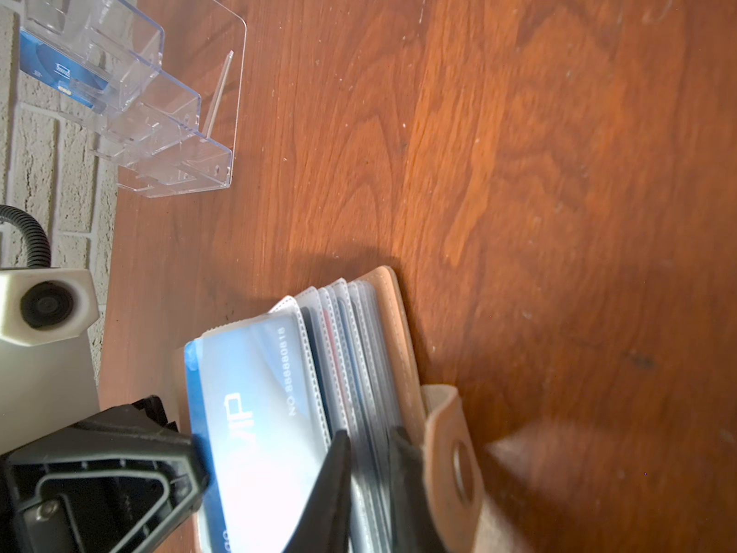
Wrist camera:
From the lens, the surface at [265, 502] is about 10.5 centimeters away.
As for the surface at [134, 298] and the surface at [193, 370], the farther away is the surface at [134, 298].
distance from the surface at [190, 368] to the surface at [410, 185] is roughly 10.7 centimeters
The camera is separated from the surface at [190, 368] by 12.4 centimeters.
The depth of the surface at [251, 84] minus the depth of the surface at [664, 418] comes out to 11.9 centimeters.
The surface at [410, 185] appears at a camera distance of 10.6 centimeters.
